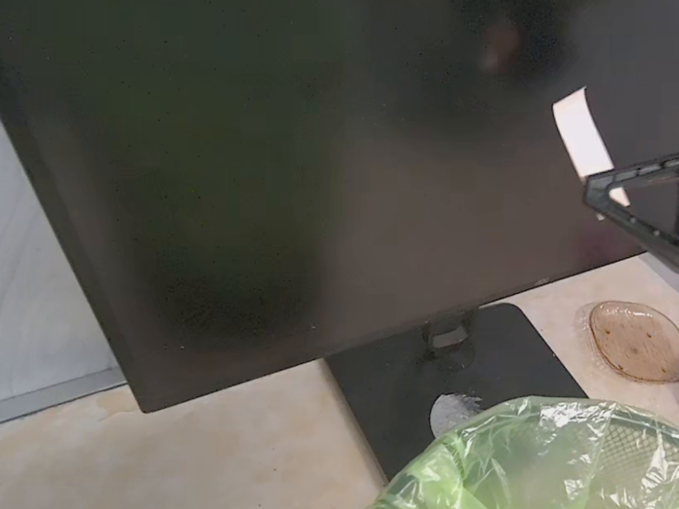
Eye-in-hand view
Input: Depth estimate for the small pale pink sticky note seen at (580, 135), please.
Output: 13.1in
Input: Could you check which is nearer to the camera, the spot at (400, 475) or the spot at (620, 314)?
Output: the spot at (400, 475)
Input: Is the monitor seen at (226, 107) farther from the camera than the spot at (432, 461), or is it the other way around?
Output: the monitor seen at (226, 107)
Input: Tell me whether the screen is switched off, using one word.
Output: Yes
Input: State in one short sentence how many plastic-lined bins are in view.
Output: There is one plastic-lined bin.
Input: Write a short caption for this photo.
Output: Paper strip gripped near a dark monitor
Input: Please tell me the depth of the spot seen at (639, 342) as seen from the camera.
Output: 24.6in
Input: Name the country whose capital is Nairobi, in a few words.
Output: Kenya
